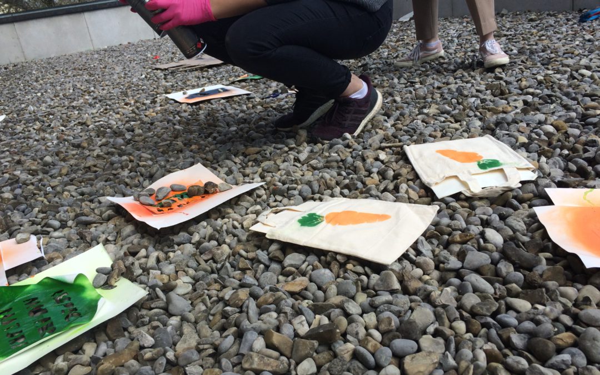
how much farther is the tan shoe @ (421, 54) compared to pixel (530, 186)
122 centimetres

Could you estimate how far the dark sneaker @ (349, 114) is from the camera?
189 centimetres

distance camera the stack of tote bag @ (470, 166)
153 centimetres

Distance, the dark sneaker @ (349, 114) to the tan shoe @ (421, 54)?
93 centimetres

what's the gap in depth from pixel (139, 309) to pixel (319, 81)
55 centimetres

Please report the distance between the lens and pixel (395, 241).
128 centimetres

